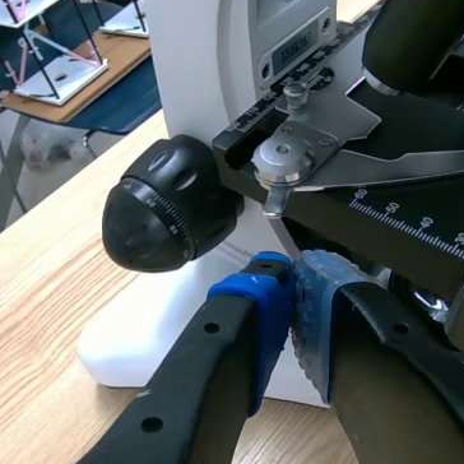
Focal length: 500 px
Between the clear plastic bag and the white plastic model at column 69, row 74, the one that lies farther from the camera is the clear plastic bag.
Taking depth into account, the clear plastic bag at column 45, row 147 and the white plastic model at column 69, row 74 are 56.1 cm apart.
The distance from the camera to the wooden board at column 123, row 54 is 112.2 cm.
